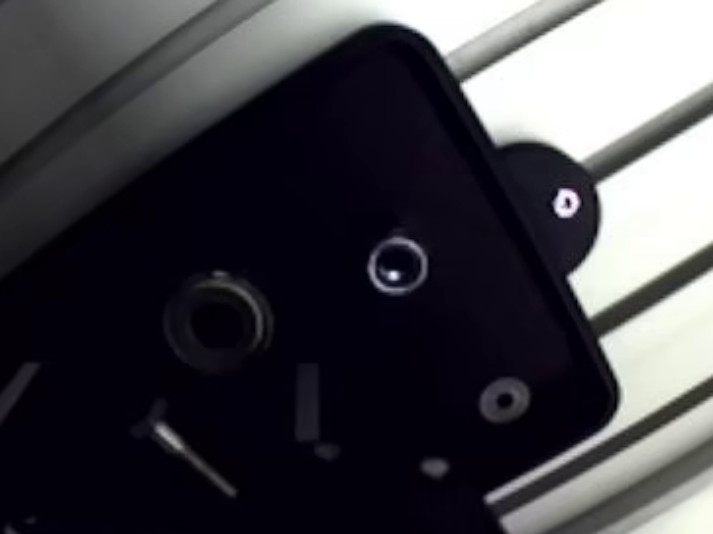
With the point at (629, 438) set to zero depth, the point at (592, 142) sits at -0.042 m.
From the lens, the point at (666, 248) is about 0.239 m away.
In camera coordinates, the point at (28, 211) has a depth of 0.225 m.
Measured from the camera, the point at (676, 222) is 0.237 m away.
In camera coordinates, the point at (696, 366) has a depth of 0.256 m.
